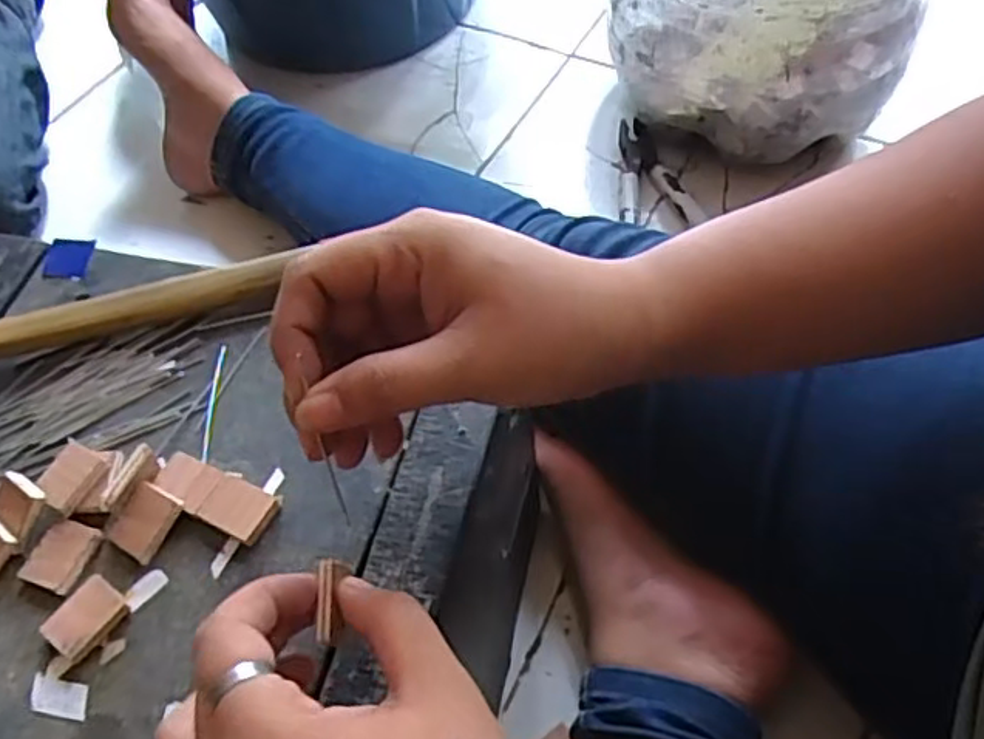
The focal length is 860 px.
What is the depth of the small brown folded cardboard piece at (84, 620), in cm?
30.4
